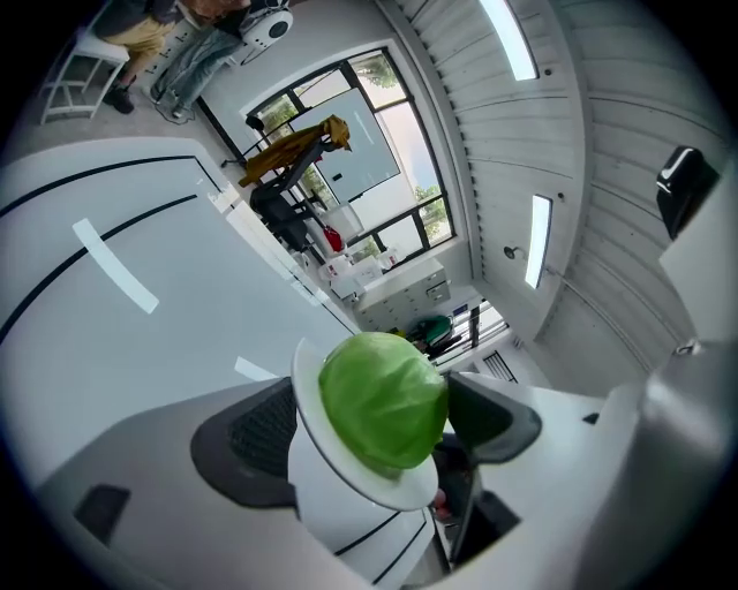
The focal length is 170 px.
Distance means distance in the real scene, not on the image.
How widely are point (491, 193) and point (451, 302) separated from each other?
8.846 feet

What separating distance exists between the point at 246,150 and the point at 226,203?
7.764 feet

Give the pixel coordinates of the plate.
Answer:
(356,470)

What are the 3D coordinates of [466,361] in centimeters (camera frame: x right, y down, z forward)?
(405.2, 288.3, 663.9)

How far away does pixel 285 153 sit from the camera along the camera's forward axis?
952mm

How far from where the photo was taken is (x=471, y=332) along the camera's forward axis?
223.14 inches

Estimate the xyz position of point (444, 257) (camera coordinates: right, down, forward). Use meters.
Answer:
(1.456, -0.725, 3.286)

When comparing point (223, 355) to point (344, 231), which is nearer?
point (223, 355)

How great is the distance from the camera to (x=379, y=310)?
3.250 metres

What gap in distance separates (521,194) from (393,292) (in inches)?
94.92

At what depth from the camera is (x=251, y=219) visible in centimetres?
27.8

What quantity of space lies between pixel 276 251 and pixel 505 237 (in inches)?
123.87

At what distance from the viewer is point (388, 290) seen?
3.164 m

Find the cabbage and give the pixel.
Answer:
(381, 398)

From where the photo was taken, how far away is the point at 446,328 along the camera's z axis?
389.4cm

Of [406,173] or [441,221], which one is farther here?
[441,221]

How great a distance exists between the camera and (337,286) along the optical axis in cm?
272.2

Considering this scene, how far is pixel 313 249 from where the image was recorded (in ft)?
8.379

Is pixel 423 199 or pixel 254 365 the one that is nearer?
pixel 254 365
